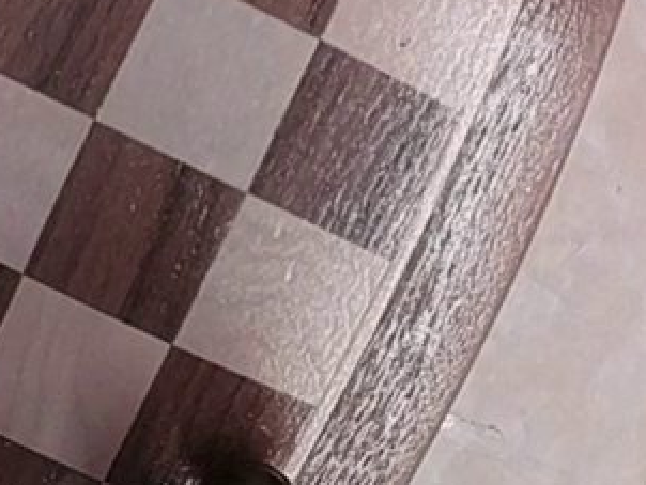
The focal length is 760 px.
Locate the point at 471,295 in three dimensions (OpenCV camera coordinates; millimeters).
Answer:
(29, 11, 145)

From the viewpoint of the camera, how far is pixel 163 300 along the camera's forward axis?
0.435ft

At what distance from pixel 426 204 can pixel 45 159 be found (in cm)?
7.0

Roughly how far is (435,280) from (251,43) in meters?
0.06

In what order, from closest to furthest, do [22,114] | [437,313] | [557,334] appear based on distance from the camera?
[22,114], [437,313], [557,334]

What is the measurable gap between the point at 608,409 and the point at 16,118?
15.5 cm

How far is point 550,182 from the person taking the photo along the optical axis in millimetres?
146

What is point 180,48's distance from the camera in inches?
5.03

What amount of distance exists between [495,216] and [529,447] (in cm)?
6.9

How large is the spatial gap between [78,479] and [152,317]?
0.04 meters

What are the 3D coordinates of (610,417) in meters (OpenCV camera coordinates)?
(0.075, 0.046, 0.184)

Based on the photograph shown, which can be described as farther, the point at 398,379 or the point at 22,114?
the point at 398,379

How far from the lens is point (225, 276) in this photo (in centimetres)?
13.4

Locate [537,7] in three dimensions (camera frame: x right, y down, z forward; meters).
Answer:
(0.044, -0.045, 0.141)

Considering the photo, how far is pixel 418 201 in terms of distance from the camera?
14.0 centimetres

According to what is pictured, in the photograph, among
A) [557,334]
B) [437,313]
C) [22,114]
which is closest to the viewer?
[22,114]

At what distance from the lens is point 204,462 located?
0.453 feet

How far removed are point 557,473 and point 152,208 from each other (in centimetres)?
12.3

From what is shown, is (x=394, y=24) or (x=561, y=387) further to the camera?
(x=561, y=387)

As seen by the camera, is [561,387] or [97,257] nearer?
[97,257]

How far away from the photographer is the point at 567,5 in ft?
0.47

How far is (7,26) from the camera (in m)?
0.12

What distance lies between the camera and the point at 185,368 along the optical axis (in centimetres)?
13.5
